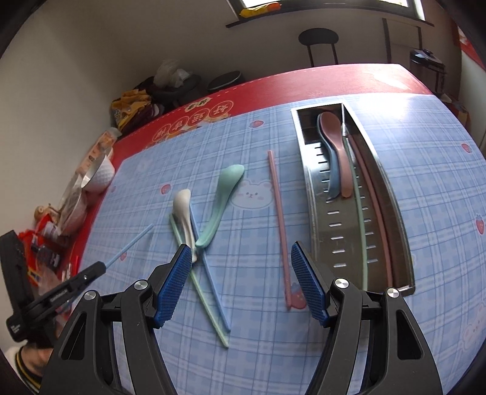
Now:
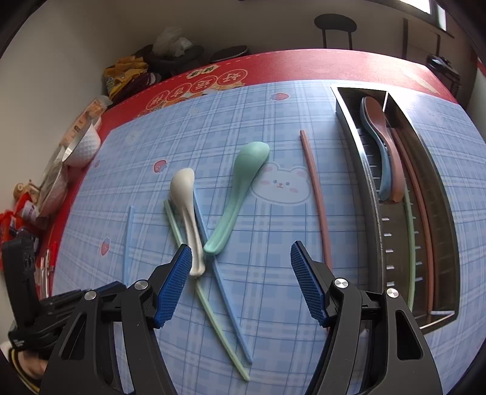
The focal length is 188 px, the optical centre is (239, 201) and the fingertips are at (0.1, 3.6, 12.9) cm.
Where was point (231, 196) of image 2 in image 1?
[215, 206]
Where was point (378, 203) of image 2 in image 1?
[321, 201]
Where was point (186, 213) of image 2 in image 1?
[185, 221]
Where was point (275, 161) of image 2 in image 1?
[248, 178]
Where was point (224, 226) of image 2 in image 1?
[210, 228]
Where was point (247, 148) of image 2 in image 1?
[227, 170]
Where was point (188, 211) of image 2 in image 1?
[186, 220]
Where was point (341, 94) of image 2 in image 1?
[300, 115]
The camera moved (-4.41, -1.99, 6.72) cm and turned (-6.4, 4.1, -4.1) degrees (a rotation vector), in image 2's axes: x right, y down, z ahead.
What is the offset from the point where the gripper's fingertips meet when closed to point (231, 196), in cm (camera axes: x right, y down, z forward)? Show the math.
Same point in image 1: (215, 206)
Lens distortion: small
With the camera's turn undone = (215, 206) rotated by (6.4, -4.1, 4.1) degrees = (202, 183)
Disparity in x = 202 - 231 = -29 px
Pixels from centre = 202 - 239 = -37 px
Depth = (focal length * move right - pixels from centre * move ahead) / disparity = (188 * (-4.41) - (-37) * 6.72) / (-29) = (-829.08 - (-248.64)) / (-29) = -580.44 / (-29) = 20.0 cm
Right of the camera = (x - centre x) * depth / focal length = (231 - 239) * 20.0 / 188 = -0.9 cm
Down from the camera = (y - centre y) * depth / focal length = (196 - 201) * 20.0 / 188 = -0.5 cm
From the fingertips = (right, down, depth) - fingertips = (-0.9, -0.5, 20.0) - (0.1, 3.6, 12.9) = (-1.0, -4.1, 7.1) cm
Between the fingers? no
